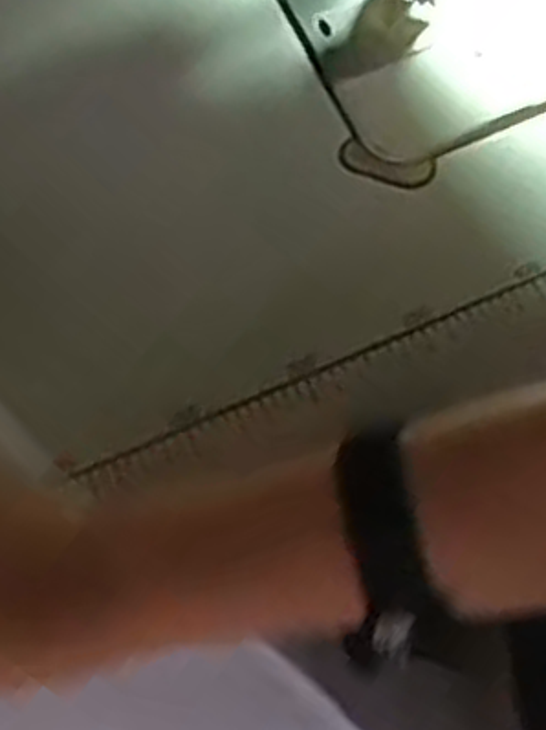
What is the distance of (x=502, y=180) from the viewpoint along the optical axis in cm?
54.1

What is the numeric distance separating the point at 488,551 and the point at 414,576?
0.091 ft

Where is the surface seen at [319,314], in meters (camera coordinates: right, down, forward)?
(0.021, -0.023, 0.566)

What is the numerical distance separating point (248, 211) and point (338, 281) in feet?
0.167

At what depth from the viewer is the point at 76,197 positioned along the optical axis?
22.70 inches

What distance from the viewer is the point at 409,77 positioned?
565 millimetres

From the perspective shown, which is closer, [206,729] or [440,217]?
[440,217]

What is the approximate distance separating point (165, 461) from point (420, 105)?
8.05 inches

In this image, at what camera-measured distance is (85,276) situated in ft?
1.931

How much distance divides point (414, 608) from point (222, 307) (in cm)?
20.2

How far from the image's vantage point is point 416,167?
546 mm

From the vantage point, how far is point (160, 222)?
571mm

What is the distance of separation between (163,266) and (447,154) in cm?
14.0

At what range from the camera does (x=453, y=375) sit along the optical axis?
1.633ft

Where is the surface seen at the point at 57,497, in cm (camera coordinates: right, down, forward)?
(-7.8, 4.8, 46.3)

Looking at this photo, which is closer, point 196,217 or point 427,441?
point 427,441

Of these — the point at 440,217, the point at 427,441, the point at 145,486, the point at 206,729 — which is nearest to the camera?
the point at 427,441

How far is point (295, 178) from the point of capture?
0.548 meters

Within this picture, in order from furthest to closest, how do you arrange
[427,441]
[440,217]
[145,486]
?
1. [440,217]
2. [145,486]
3. [427,441]

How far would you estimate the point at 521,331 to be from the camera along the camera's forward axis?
0.506m

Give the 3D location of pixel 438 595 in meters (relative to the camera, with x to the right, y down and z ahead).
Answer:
(0.056, 0.077, 0.420)

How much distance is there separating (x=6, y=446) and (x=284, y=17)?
249 millimetres
